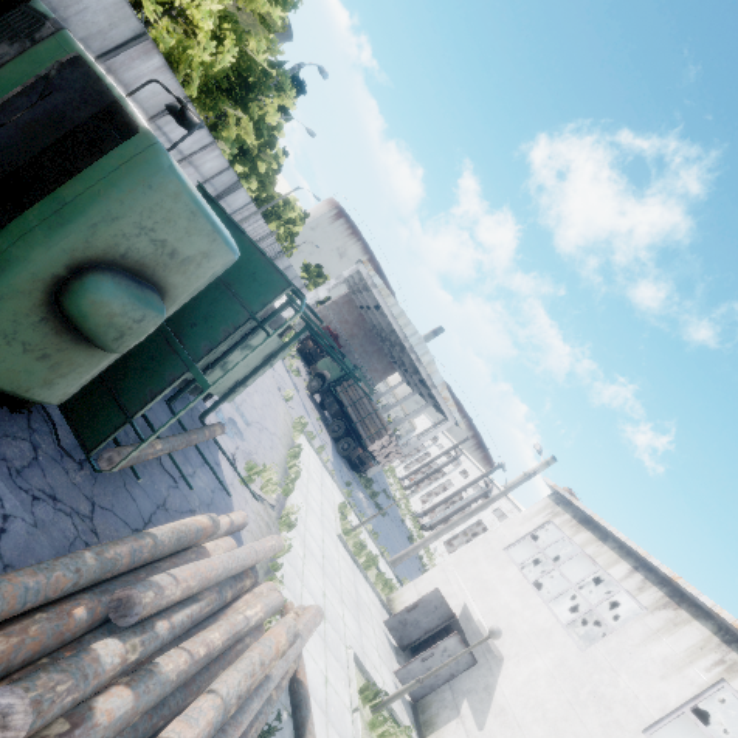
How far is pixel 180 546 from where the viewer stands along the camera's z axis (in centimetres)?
592

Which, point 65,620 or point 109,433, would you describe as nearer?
point 65,620

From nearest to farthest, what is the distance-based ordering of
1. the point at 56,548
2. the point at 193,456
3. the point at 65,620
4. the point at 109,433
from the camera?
the point at 65,620
the point at 56,548
the point at 109,433
the point at 193,456

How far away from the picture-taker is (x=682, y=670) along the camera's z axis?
453 inches

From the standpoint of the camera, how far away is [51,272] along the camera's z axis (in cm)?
433

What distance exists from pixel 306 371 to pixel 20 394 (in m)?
37.8

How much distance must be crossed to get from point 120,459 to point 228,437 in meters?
6.51

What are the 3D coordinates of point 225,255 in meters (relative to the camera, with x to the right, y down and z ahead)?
(-1.63, -1.30, 5.56)

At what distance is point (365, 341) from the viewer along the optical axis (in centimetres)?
5587

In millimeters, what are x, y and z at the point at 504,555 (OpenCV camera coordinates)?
(4926, 6786, 18373)

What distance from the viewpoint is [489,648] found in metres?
15.0

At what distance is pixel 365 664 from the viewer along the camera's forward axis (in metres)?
13.0

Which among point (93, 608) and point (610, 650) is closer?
point (93, 608)

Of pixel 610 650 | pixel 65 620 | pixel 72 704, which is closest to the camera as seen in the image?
pixel 72 704

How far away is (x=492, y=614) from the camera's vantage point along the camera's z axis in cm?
1615

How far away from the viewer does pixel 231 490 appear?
1109 centimetres

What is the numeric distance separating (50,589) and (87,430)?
8.93ft

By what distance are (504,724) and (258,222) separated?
64.9m

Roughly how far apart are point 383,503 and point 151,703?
37303mm

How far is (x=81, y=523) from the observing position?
5.97m

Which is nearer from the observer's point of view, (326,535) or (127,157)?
(127,157)

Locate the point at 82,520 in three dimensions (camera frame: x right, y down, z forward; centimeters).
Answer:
(-347, 182, 602)

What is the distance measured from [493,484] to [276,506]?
53.5m
